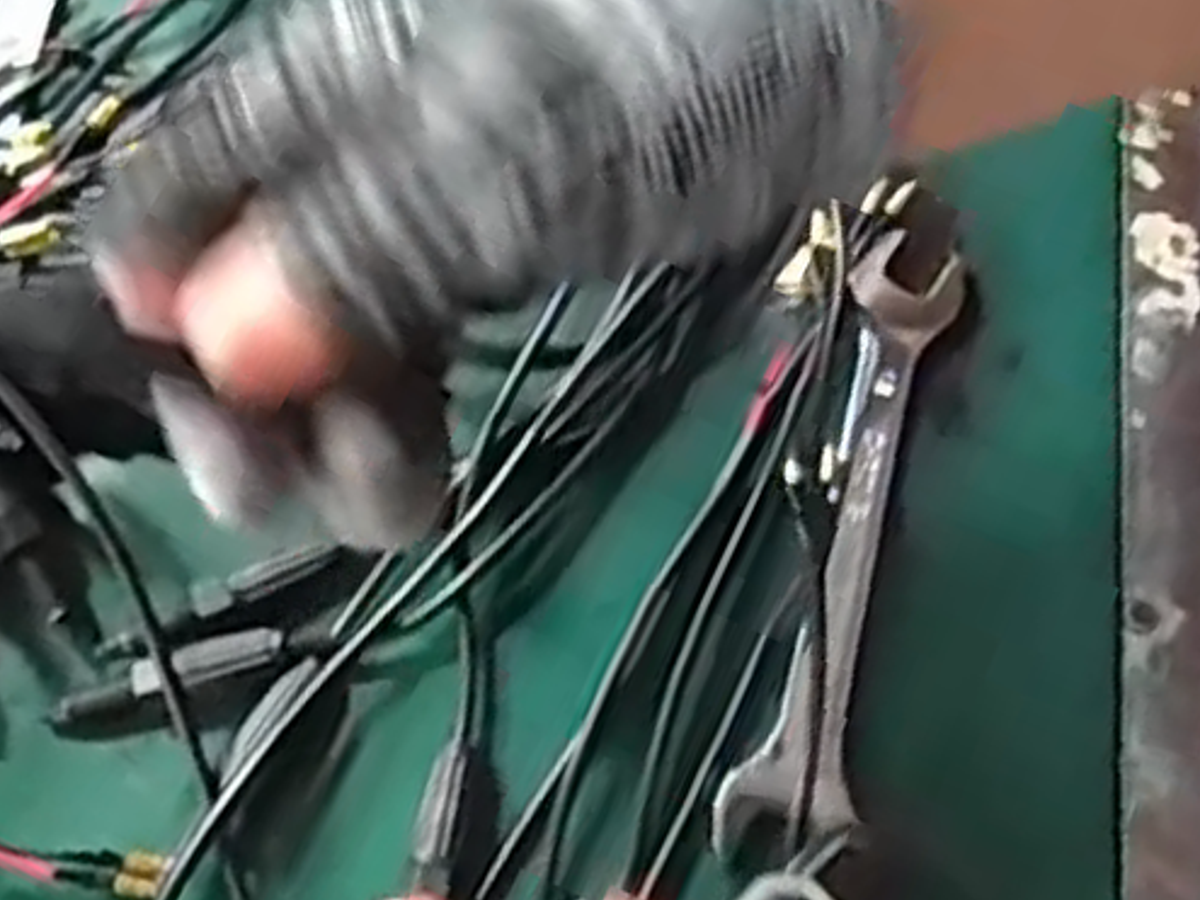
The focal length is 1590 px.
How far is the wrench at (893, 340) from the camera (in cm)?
34.7
